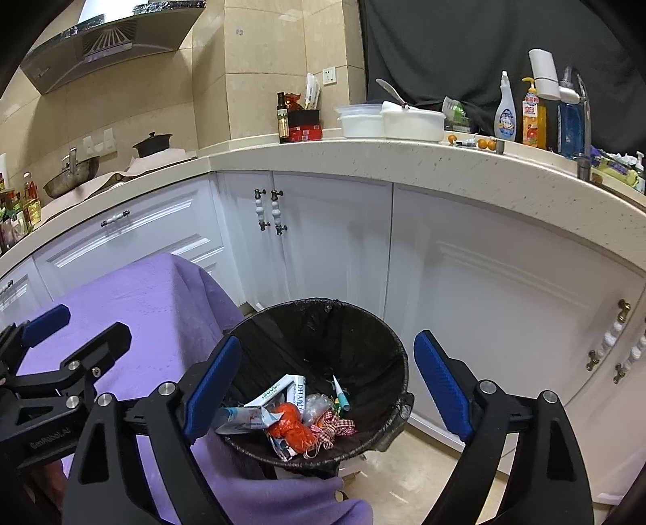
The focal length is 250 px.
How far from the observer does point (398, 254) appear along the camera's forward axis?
418 millimetres

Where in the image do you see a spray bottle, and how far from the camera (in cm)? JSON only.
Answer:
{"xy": [505, 109], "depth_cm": 51.1}

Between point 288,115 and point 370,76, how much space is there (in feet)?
1.387

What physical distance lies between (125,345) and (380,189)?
1.288 feet

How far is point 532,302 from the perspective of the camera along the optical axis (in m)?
0.257

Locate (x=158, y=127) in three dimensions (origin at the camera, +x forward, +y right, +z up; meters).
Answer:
(0.965, -0.936, 0.806)

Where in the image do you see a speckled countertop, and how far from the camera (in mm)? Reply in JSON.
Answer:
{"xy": [404, 162], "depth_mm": 302}

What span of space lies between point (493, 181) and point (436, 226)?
4.91 inches

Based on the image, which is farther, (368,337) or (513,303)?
(368,337)

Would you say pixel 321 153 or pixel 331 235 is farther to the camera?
pixel 331 235

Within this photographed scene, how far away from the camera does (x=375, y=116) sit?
0.659m

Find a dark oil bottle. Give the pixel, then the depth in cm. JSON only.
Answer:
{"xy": [284, 118], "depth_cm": 90.2}

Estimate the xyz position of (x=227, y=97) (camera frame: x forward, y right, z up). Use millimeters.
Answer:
(783, -414, 725)

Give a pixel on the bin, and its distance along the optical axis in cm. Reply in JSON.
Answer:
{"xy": [398, 355], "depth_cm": 30.6}

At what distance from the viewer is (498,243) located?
0.898ft

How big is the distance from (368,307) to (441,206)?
284mm

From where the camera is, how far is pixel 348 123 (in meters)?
0.713

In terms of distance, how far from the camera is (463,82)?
58.4 cm

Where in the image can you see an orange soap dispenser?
(534,119)

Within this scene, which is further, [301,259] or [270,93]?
[270,93]

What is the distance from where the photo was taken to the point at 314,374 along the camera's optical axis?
1.465 ft

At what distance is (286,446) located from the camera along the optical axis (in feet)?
0.953
